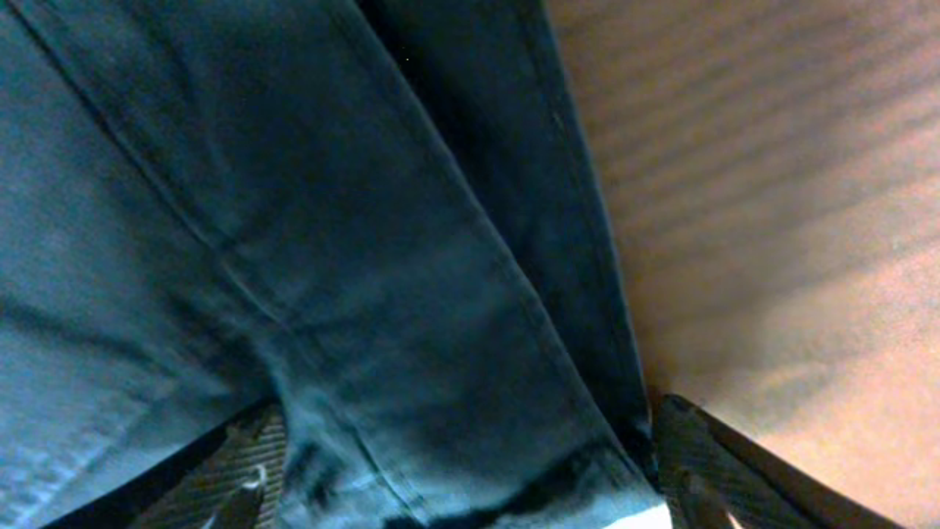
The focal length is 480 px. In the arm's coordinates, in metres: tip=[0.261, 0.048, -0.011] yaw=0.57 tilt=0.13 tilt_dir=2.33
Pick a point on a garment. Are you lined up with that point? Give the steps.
Garment: at (304, 225)
Where the gripper would land: (464, 436)
Error right in the picture: about -0.027 m
Error up in the picture: about 0.043 m
Picture right, in the arm's axes = (cos(yaw), sin(yaw)) = (cos(0.57), sin(0.57)) = (0.842, 0.540)
Picture up, in the arm's axes = (-sin(yaw), cos(yaw)) = (-0.540, 0.842)
Move = error right * picture right + error up * picture up = -0.027 * (0.842, 0.540) + 0.043 * (-0.540, 0.842) = (-0.046, 0.022) m
New position = tip + move = (0.261, 0.048) + (-0.046, 0.022) = (0.215, 0.070) m
Distance to move = sqrt((-0.046)^2 + 0.022^2) = 0.051 m
Lined up (within 0.02 m)? 0.051 >= 0.02, so no
